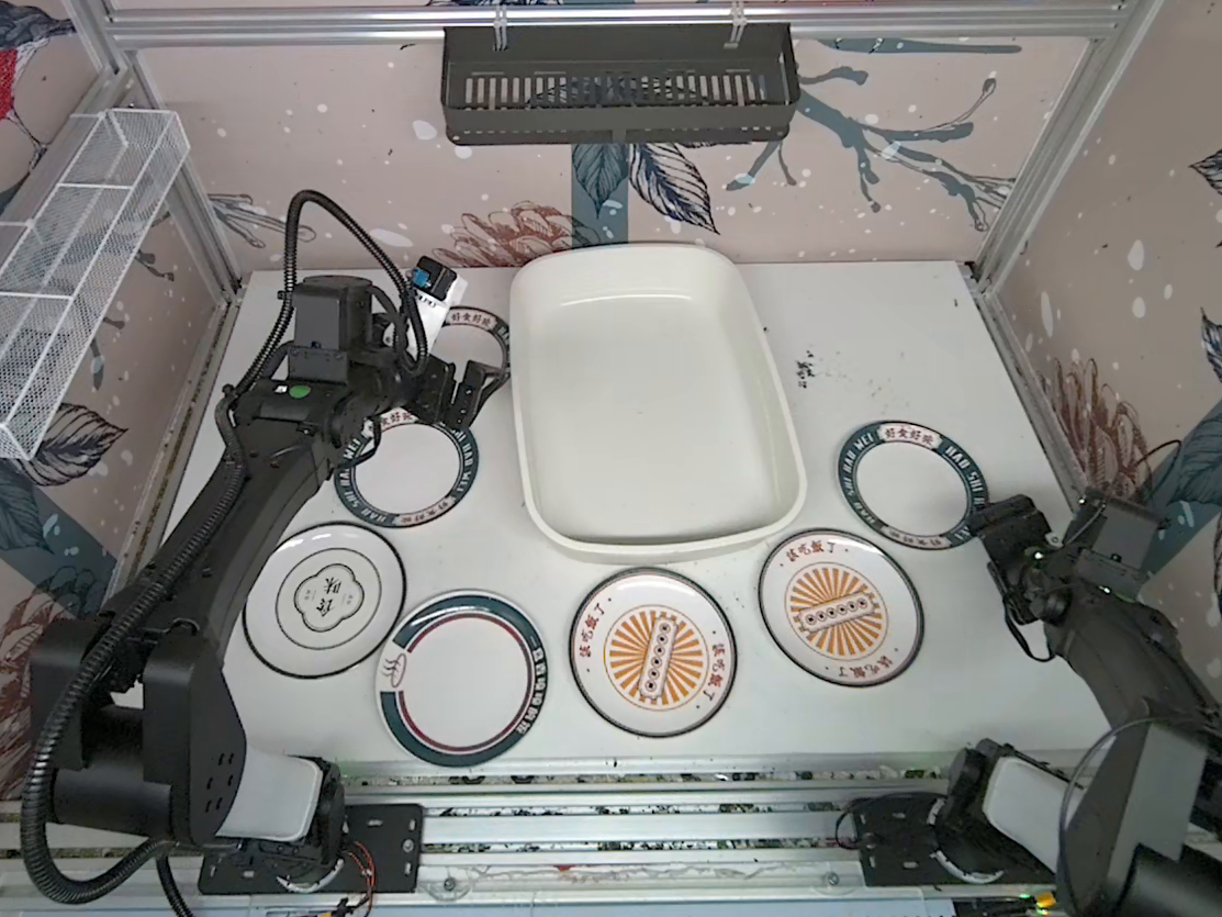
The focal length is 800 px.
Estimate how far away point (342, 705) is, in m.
0.835
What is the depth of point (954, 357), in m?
1.136
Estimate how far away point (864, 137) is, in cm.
110.7
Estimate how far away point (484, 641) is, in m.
0.870
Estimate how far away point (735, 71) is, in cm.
95.7
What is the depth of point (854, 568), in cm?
92.3
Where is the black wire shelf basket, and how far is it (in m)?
(504, 85), 0.956 m
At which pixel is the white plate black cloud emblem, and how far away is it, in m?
(323, 600), 0.905 m
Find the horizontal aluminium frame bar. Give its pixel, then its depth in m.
(1046, 18), 0.949 m
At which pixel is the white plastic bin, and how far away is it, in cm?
(653, 415), 105.9 cm
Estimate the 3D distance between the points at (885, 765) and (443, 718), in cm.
45.4
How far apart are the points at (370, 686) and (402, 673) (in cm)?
3.5
